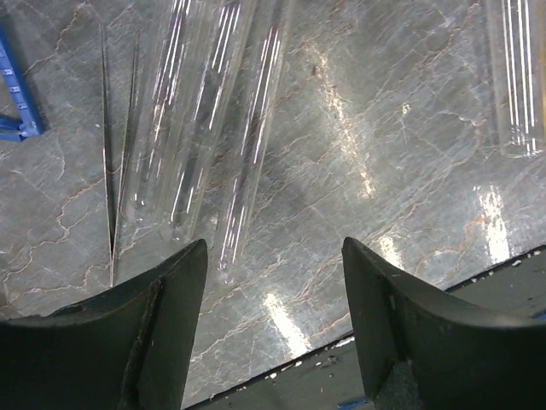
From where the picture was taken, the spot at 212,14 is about 13.7 cm away.
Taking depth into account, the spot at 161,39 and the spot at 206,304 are 13.8 cm apart.
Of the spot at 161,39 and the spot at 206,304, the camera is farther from the spot at 206,304.
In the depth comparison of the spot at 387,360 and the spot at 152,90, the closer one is the spot at 387,360.
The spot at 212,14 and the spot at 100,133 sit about 7.1 cm from each other.
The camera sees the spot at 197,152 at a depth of 15.8 cm.
